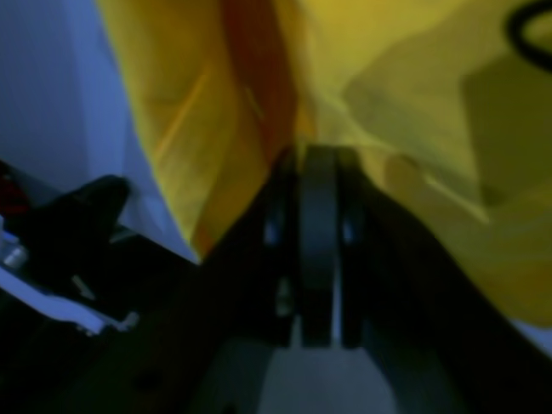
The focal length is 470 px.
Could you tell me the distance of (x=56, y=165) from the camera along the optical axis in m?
0.501

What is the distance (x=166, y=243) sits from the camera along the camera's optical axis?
1.233 feet

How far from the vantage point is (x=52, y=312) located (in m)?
0.326

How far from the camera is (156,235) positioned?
1.263 ft

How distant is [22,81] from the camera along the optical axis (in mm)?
491

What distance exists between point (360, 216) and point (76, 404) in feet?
0.184

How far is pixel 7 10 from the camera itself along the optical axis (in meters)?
0.456

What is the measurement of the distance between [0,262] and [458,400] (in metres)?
0.322

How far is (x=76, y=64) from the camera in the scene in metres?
0.385

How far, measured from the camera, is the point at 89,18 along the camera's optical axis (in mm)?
343

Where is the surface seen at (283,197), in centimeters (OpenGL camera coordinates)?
(0.2, 0.2, -9.6)

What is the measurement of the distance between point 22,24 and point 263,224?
443 millimetres

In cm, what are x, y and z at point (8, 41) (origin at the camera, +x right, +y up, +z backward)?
(-25.3, 15.8, -48.1)

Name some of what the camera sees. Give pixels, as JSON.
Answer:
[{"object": "T-shirt", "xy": [427, 65]}]
